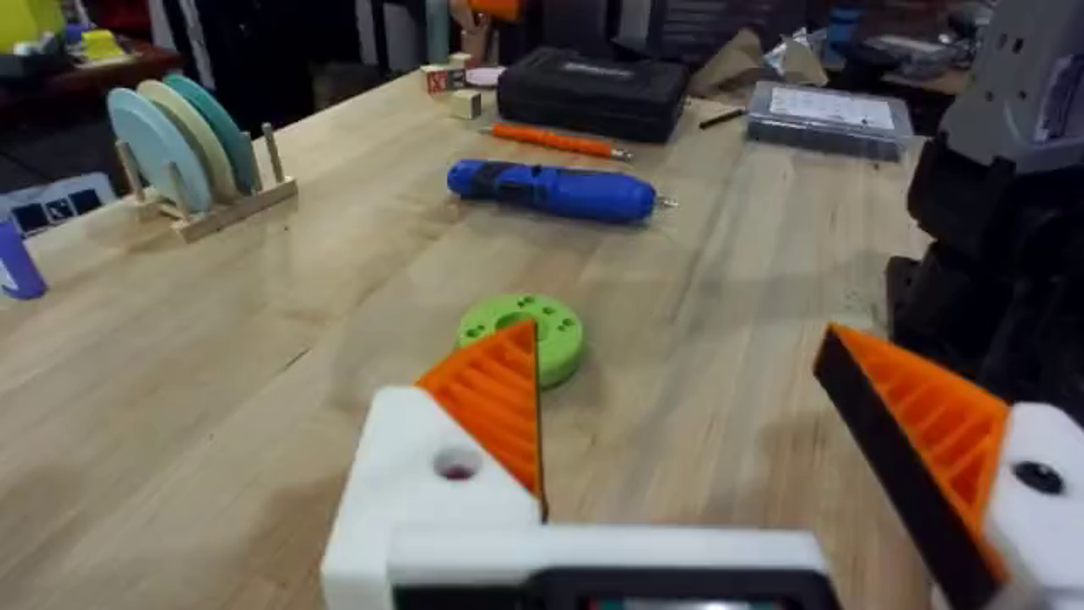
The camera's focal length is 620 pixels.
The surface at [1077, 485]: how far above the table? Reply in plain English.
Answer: Its height is 20.1 cm.
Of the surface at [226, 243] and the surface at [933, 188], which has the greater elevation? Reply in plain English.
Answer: The surface at [933, 188] is higher.
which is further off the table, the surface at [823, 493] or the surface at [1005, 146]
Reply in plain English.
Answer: It's the surface at [1005, 146].
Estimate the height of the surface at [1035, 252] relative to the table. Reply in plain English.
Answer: Its height is 11.8 cm.
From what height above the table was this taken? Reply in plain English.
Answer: It's 28.5 cm up.
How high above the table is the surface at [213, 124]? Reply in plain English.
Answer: Its height is 8.8 cm.
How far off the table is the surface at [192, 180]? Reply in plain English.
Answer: It's 5.4 cm up.
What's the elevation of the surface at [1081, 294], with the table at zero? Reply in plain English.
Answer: Its height is 10.2 cm.
